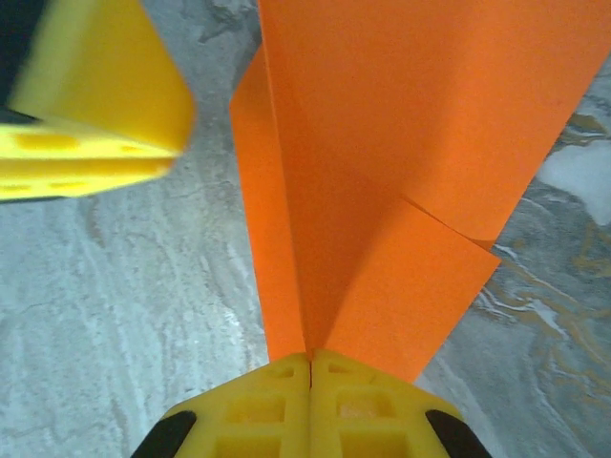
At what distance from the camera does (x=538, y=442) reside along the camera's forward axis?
92 millimetres

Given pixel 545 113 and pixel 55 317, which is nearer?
pixel 545 113

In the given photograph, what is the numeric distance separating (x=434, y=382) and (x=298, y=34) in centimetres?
11.5

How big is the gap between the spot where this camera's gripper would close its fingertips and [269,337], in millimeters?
29

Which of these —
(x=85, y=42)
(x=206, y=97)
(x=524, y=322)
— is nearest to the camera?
(x=85, y=42)

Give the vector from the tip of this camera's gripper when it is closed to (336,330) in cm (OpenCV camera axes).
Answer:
(0.8, -0.6, 1.6)

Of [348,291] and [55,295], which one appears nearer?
[348,291]

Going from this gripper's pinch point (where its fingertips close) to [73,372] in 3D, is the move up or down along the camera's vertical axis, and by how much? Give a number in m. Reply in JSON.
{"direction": "down", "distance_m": 0.021}

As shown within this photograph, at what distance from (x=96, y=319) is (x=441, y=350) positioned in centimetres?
12.6

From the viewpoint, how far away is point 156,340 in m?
0.134

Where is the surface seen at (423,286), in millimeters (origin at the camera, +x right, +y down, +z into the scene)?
(32, 16, 102)

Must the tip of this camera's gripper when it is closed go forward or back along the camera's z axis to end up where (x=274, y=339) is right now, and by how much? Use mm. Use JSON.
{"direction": "forward", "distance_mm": 25}

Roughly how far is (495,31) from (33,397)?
0.688ft

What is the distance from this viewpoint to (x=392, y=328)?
10.4 cm

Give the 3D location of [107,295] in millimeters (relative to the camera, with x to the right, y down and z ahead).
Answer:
(-77, 26, 144)

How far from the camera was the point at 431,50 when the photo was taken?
0.106 m

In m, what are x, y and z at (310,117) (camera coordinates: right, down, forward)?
(0.001, -0.036, 0.119)

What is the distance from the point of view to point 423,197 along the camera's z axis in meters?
0.104

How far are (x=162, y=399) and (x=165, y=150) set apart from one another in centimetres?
9.2

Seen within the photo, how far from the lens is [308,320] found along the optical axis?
11.2 centimetres

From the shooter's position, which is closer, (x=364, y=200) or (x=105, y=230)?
(x=364, y=200)

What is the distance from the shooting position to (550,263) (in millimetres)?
96

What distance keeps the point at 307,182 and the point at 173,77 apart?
4.9 cm

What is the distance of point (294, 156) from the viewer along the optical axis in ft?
0.389

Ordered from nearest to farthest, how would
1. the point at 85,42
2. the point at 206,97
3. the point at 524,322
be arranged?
the point at 85,42 < the point at 524,322 < the point at 206,97

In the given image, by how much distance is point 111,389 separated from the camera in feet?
0.453
